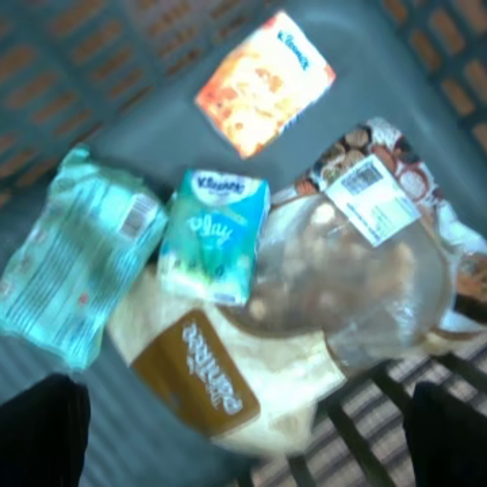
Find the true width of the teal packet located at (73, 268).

67 millimeters

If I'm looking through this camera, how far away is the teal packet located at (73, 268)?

265 millimeters

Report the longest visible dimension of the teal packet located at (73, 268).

115 millimeters

